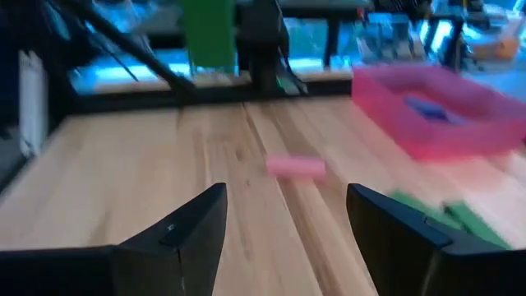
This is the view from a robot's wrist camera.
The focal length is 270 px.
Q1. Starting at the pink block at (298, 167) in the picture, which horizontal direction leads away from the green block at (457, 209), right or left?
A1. Left.

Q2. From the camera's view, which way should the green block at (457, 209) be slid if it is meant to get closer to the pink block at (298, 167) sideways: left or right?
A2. Left.

